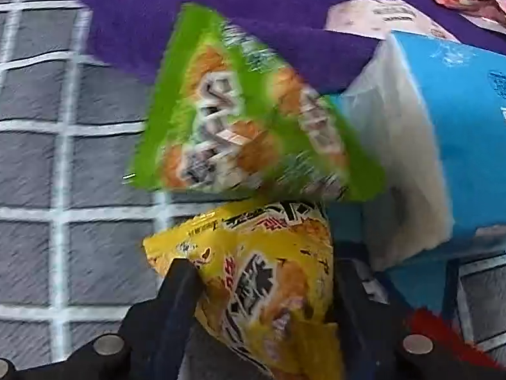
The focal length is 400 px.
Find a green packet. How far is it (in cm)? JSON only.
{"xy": [249, 116], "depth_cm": 12.7}
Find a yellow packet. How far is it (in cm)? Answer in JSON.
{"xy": [269, 289], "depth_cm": 9.9}
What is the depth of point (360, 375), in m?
0.08
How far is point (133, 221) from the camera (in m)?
0.15
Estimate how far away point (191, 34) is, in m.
0.13
